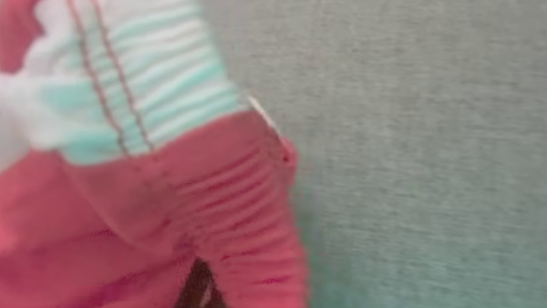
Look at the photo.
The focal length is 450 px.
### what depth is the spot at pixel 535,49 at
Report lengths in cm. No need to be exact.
15 cm

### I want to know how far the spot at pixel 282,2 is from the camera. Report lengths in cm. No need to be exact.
19 cm

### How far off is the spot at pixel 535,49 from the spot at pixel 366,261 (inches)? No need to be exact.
3 in

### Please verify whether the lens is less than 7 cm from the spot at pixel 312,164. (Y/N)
N

